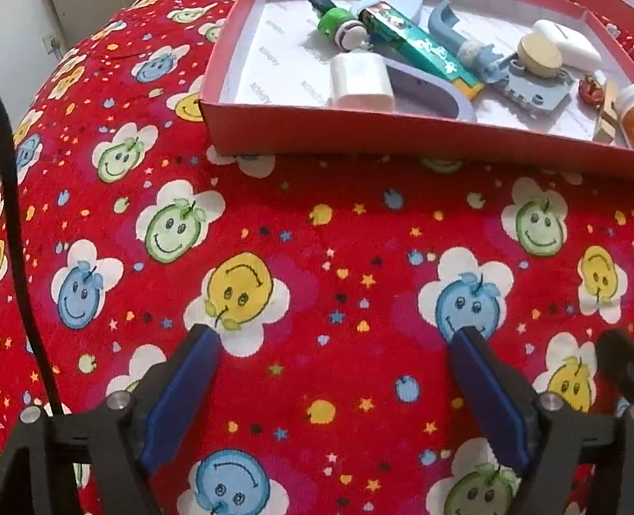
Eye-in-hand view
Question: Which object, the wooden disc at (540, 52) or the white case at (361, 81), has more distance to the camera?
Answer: the wooden disc

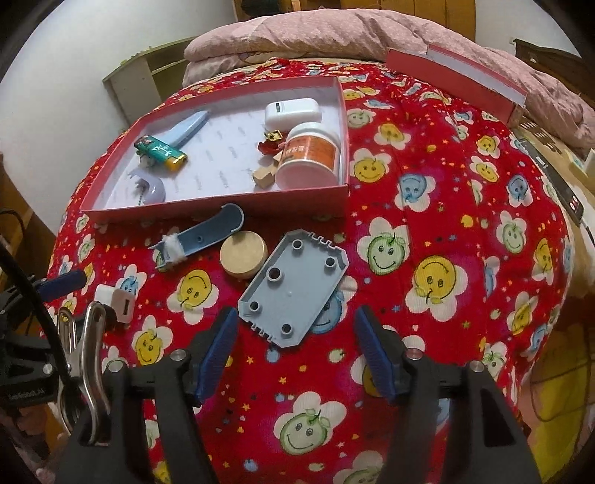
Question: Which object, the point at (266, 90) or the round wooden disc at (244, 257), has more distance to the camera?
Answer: the point at (266, 90)

